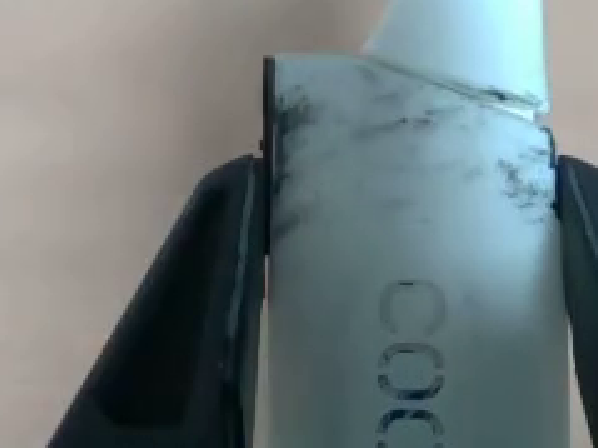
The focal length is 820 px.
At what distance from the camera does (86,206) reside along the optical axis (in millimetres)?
342

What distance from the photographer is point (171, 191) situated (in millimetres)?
340

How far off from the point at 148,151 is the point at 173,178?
0.020 meters

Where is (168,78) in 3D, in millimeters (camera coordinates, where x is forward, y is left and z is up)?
(371, 58, 66)

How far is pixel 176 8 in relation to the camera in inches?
15.45

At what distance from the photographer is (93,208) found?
340 millimetres

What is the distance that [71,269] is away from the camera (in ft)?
1.074

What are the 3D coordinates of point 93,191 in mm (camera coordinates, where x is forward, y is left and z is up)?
(345, 84, 14)

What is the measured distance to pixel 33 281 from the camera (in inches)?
12.87

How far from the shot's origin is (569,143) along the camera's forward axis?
326 millimetres

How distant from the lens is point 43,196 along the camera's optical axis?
346 millimetres

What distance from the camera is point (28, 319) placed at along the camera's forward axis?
1.046 feet

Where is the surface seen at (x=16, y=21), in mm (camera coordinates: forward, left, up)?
(399, 135, 98)
